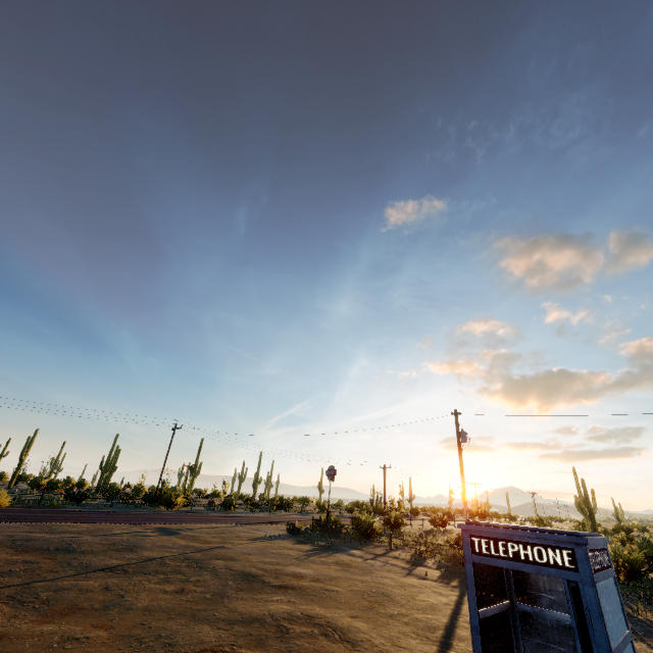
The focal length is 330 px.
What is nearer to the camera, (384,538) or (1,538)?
(1,538)

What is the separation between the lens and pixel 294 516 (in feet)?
125

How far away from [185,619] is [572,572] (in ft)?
28.9

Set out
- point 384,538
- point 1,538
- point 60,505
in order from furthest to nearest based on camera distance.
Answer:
point 60,505 > point 384,538 > point 1,538

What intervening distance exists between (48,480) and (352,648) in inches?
2051

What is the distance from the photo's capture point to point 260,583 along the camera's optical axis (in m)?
10.8

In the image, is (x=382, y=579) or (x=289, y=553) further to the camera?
(x=289, y=553)

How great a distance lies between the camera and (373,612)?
9.16 metres

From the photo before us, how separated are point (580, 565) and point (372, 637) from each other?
7345 mm

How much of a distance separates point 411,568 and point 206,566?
30.8 ft

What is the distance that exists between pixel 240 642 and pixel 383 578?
8347 millimetres

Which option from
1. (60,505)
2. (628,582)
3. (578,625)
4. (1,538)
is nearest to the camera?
(578,625)

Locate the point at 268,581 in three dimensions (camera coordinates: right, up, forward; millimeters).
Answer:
(-1946, -8595, 11023)

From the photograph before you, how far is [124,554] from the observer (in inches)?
509

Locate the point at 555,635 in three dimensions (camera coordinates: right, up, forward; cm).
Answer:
(219, -295, 312)

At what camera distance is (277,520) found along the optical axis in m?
30.0

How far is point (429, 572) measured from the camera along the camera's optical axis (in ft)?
48.7

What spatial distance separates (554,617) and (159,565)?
13.4m

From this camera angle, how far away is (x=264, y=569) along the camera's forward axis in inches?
482

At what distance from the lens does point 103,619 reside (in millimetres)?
7320

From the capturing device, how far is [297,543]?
1916 centimetres

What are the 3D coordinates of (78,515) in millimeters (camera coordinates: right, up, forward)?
(-16087, -12255, 21141)
